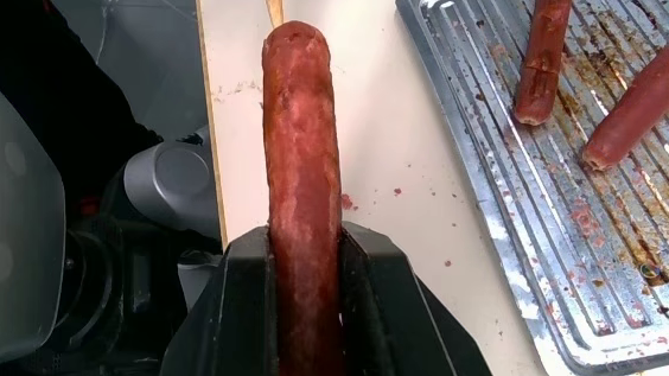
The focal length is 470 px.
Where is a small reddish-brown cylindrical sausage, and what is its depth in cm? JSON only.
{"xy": [535, 93], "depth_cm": 21.9}
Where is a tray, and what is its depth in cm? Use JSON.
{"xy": [580, 235], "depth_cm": 20.5}
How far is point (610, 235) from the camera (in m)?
0.201
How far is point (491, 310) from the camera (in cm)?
21.3
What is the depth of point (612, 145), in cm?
20.2
